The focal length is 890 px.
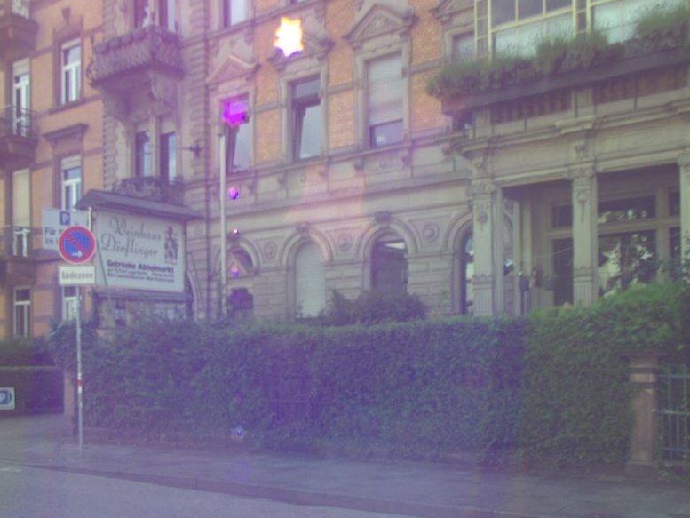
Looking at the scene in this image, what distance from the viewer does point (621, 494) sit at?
9.79 m

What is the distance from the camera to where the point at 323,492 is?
10.0 metres

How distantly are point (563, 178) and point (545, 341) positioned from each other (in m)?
5.23

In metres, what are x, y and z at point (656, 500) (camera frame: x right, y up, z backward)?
(3.16, -2.42, -9.39)

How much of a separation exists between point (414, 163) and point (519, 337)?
8.74m

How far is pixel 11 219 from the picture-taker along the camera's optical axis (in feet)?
92.3

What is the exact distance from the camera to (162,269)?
18.4 meters

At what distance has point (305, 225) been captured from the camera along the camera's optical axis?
21039mm

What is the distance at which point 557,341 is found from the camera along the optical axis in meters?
11.2

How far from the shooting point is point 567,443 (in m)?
11.1

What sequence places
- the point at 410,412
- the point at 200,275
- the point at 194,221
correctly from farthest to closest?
the point at 200,275, the point at 194,221, the point at 410,412

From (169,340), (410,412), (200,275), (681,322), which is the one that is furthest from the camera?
(200,275)

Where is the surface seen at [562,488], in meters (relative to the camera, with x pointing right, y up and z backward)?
(2.44, -2.53, -10.23)

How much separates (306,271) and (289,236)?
91 centimetres

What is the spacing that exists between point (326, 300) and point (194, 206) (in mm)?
4836

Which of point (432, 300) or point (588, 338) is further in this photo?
point (432, 300)

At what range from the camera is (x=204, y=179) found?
75.4ft

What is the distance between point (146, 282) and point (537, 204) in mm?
7901

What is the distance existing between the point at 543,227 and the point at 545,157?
2196 millimetres

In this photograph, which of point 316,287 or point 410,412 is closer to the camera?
point 410,412

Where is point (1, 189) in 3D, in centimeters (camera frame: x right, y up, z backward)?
(-1129, 227, -2831)

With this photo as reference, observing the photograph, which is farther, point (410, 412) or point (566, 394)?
point (410, 412)

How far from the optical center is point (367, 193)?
2011 cm
